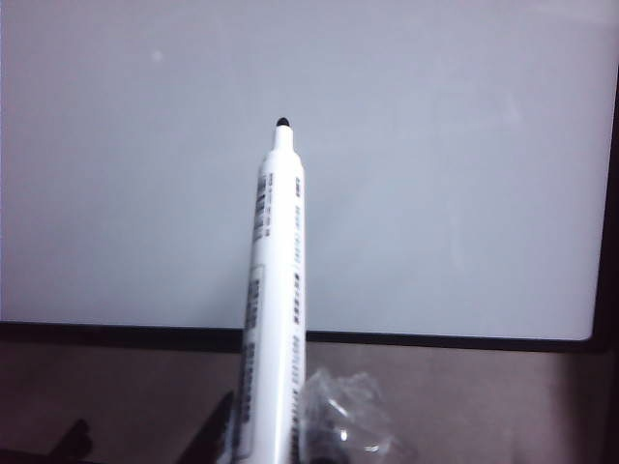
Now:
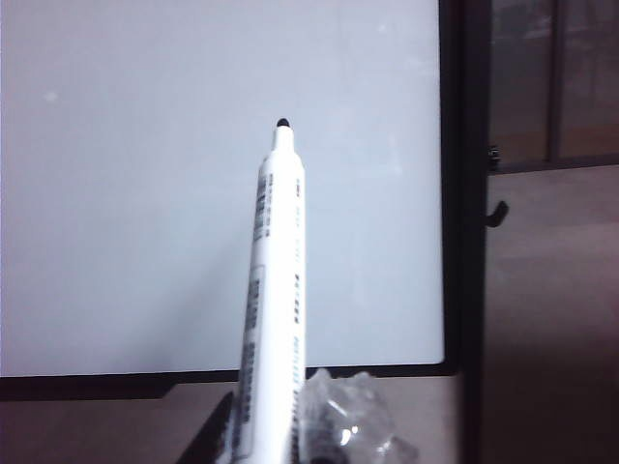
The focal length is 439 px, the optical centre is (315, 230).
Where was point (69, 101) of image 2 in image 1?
[186, 52]
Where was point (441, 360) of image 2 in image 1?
[588, 336]
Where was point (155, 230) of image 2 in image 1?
hidden
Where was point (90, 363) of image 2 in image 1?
[207, 317]
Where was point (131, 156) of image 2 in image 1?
[248, 109]
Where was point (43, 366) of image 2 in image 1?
[164, 317]
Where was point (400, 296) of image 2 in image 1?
[544, 263]
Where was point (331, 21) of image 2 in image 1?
out of view
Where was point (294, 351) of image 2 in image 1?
on the gripper
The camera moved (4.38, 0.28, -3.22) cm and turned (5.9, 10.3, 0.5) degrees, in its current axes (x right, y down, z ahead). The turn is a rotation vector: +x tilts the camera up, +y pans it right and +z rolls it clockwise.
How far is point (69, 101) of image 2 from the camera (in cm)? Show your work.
In image 1: (186, 52)
Lens distortion: small
Without the rotation = (186, 52) rotated by (-5.9, -10.3, -0.5) degrees = (100, 94)
Disparity in x = 100 − 69 = 31 px
Pixels from centre = 100 − 315 = -215 px
Depth = (focal length × move right − pixels from centre × move ahead) ÷ disparity = (439 × 4.38 − (-215) × (-3.22)) ÷ 31 = (1922.82 − 692.3) ÷ 31 = 1230.52 ÷ 31 = 39.7 cm
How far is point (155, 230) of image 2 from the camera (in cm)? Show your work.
In image 1: hidden, so can't triangulate
Depth ≈ 45.0 cm
